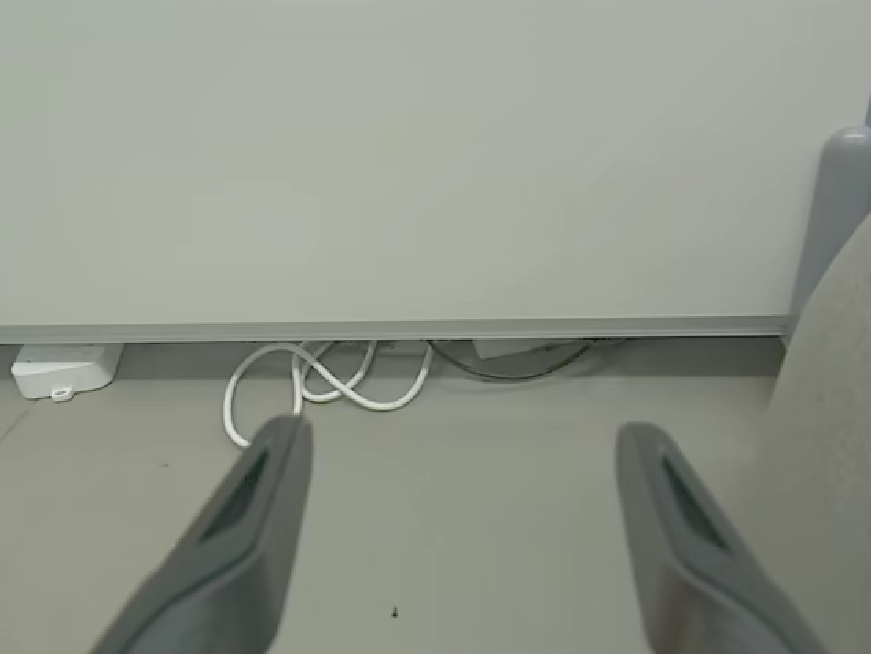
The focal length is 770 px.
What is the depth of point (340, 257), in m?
0.66
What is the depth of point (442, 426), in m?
0.70
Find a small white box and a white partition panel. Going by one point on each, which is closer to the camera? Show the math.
Small white box: pixel (63, 371), depth ≈ 77.4 cm
White partition panel: pixel (255, 79), depth ≈ 56.7 cm
Depths: 56.7 < 77.4
Closer to the camera: white partition panel
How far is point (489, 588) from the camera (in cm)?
56.1
